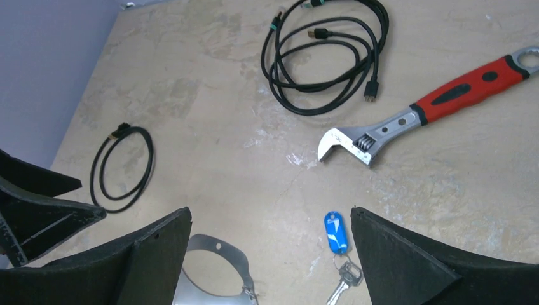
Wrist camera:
if the hand moves 2 cm straight ahead, does it still fall short of the silver key at (x=351, y=272) -> yes
what's the side-to-side gap from the fingers to the red-handled wrench
[centimeters] -> right: 24.1 cm
Distance from the end of the fingers to the blue tag, please. [centimeters] -> 19.3 cm
